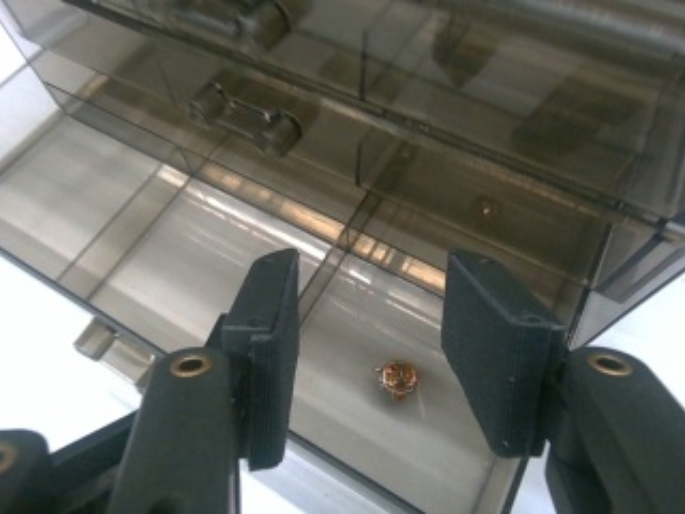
Point to a handle, then give the depth in inches. (Use "absent" if it's out of view.)
Answer: (x=245, y=112), 5.3 inches
Where in the image do you see any drawer floor, and how far from the camera (in inches)? (Use "absent" if it's out of view.)
Answer: (x=138, y=236), 6.7 inches
I need to know: is the surface at (x=247, y=206) over 14 inches from the camera?
Answer: Nope
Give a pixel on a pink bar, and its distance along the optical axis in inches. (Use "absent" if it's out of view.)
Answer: absent
